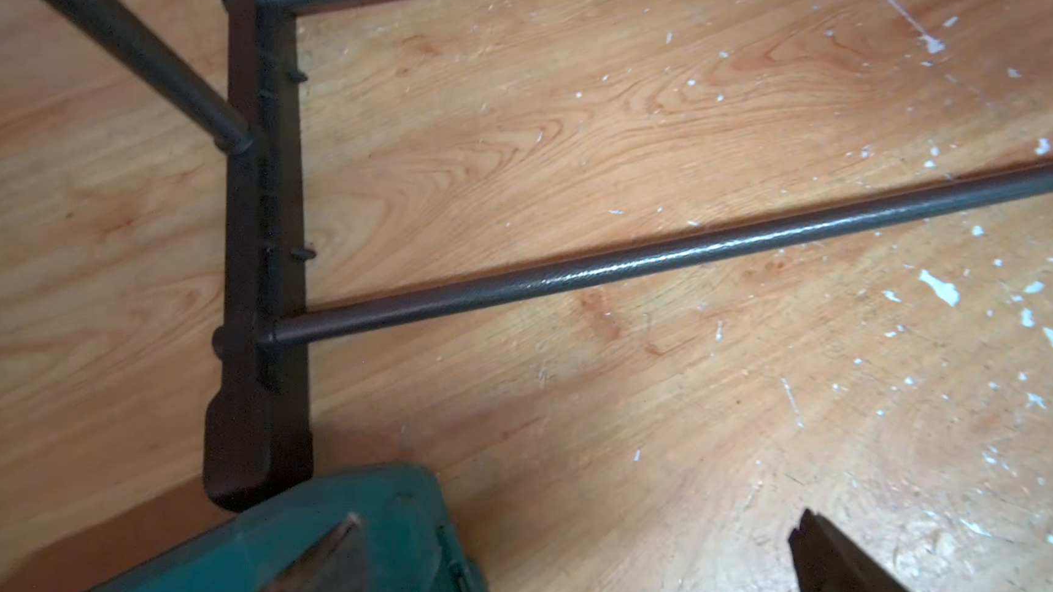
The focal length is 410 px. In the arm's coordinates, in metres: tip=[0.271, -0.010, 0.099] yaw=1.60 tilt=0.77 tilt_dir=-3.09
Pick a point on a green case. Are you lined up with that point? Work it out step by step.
Green case: at (226, 587)
Going straight down, the gripper lands at: (572, 495)
Offset right in the picture ~ -0.102 m
Offset up in the picture ~ -0.018 m
Picture right, in the arm's axes = (cos(yaw), sin(yaw)) = (cos(1.60), sin(1.60)) = (-0.029, 1.000)
Picture up, in the arm's axes = (-sin(yaw), cos(yaw)) = (-1.000, -0.029)
Move = offset right * picture right + offset up * picture up = -0.102 * (-0.029, 1.000) + (-0.018) * (-1.000, -0.029) = (0.021, -0.101) m
New position = tip + move = (0.271, -0.010) + (0.021, -0.101) = (0.292, -0.111) m
Distance to move = sqrt(0.021**2 + (-0.101)**2) = 0.103 m
Lined up (within 0.02 m)? 0.103 >= 0.02, so no
